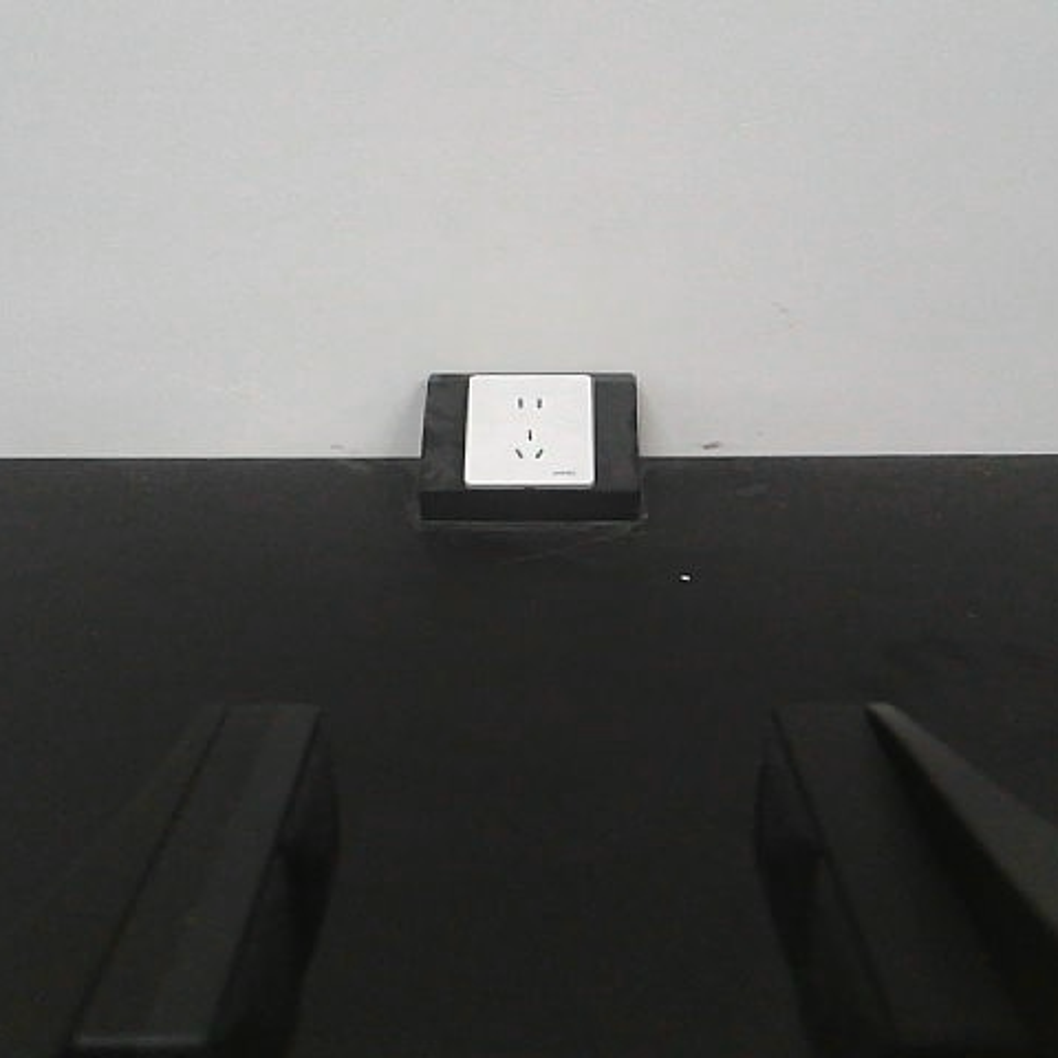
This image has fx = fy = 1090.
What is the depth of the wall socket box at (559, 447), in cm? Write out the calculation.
Actual span ≈ 14.6 cm
Opposite edges: (422, 447), (638, 447)
Span in pixels = 638 - 422 = 216 px
Depth = focal length · actual span / span in pixels = 1090 · 14.6 / 216 = 73.7 cm
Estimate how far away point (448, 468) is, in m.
0.725
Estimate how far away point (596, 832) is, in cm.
50.1
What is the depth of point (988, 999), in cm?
7.7
